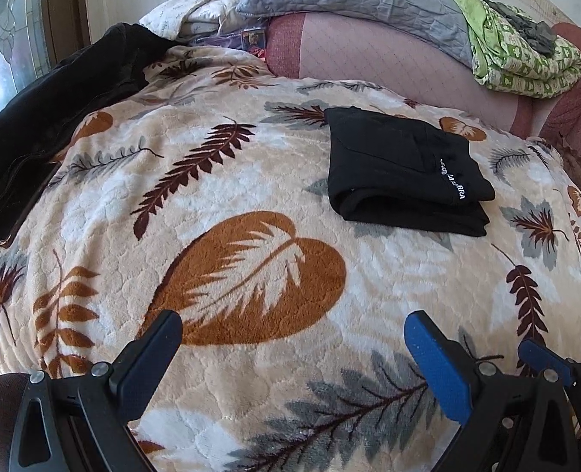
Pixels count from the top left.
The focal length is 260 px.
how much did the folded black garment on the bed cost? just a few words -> can't tell from the photo
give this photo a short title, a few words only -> folded black garment on a leafy blanket
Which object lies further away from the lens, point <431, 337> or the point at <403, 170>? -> point at <403, 170>
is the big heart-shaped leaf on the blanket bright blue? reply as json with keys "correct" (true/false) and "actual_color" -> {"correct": false, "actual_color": "brown"}
